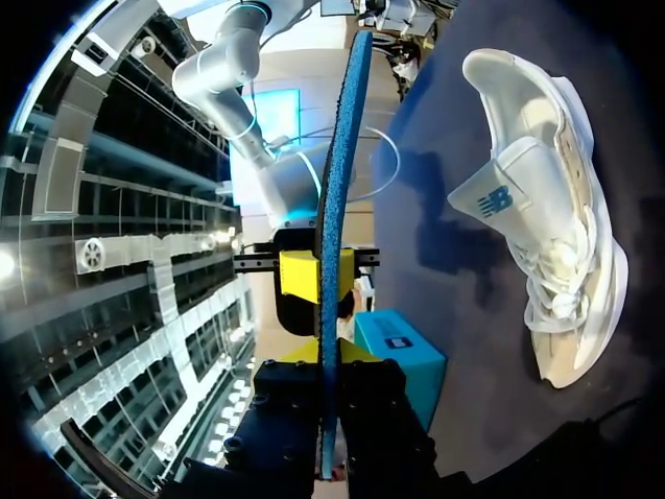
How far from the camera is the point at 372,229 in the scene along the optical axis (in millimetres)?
2303

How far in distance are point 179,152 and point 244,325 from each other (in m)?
5.75

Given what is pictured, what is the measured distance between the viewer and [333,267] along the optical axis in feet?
0.24

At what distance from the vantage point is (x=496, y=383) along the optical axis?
20.1 centimetres

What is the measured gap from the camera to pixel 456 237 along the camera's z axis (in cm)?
34.9

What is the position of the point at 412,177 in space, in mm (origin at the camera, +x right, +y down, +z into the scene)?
(211, -188, 532)

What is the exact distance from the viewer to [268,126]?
164.5 centimetres

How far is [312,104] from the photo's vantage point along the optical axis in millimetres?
1983

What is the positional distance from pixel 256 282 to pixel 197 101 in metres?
2.36

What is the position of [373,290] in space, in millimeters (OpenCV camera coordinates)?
(288, 290, 1524)

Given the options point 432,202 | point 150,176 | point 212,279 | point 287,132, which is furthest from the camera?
point 212,279

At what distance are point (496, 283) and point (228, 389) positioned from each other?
23.883 feet

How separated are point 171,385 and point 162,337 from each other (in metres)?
1.19

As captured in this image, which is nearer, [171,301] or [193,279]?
[171,301]

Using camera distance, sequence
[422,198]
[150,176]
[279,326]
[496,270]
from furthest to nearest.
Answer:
[150,176], [279,326], [422,198], [496,270]

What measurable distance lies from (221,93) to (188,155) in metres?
5.52

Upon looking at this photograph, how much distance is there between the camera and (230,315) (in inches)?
245.40

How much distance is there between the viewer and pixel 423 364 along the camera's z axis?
0.35m

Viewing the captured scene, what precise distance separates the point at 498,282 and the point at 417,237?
30.4cm

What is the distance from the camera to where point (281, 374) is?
0.234 feet

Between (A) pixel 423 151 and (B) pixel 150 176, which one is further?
(B) pixel 150 176

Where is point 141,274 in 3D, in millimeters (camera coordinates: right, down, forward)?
(-3826, 463, 3172)

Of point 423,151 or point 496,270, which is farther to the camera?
point 423,151
